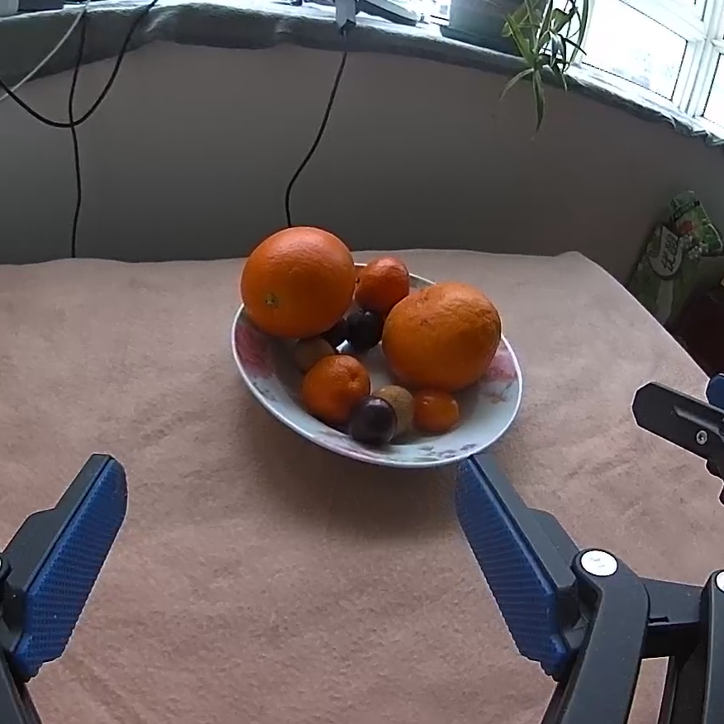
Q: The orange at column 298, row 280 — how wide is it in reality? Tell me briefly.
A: roughly 0.067m
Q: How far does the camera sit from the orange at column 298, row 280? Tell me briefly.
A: 0.277m, roughly.
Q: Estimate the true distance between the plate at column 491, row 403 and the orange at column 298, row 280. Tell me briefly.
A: Approximately 0.136m.
